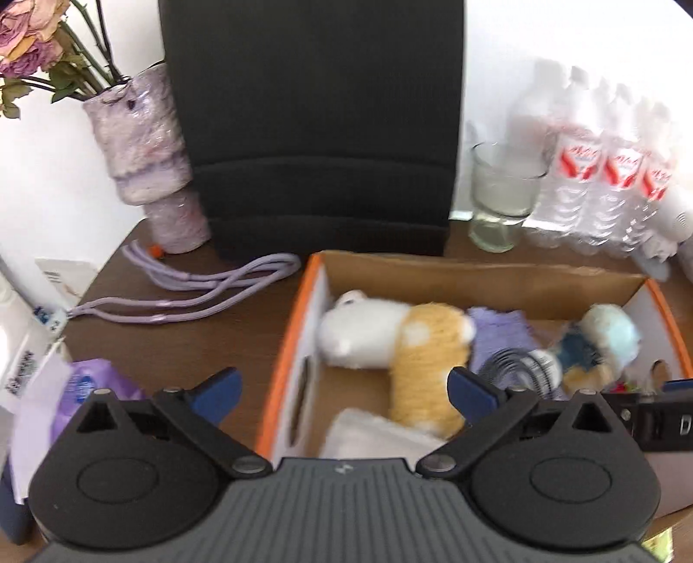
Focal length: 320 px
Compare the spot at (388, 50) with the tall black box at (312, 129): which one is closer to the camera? The spot at (388, 50).
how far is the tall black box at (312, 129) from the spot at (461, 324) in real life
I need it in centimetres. 18.9 cm.
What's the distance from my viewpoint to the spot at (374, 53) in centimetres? 18.3 cm.
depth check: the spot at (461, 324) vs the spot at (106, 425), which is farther The spot at (461, 324).
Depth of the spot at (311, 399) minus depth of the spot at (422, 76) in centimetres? 5.0 cm.
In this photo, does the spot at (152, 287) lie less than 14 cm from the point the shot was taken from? No.
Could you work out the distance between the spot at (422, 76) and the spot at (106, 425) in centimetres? 25.7 cm.
